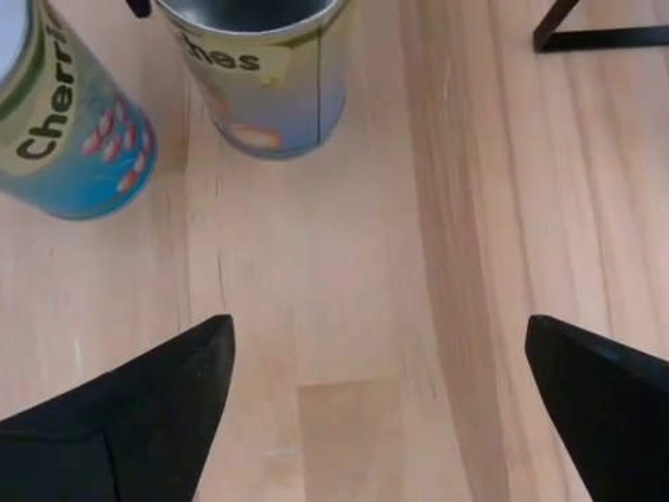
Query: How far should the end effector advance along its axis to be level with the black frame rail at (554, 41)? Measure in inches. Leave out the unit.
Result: 6.5
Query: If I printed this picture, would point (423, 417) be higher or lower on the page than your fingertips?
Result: Lower
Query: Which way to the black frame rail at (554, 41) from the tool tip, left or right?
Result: right
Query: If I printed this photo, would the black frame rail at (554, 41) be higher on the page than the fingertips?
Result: Yes
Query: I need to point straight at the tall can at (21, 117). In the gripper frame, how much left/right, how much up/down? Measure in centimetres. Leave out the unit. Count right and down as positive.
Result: (-10.4, -4.7)
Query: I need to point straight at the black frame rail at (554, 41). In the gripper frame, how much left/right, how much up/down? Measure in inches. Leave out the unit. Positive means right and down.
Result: (3.9, -3.1)
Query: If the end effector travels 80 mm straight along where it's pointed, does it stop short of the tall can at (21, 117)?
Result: No
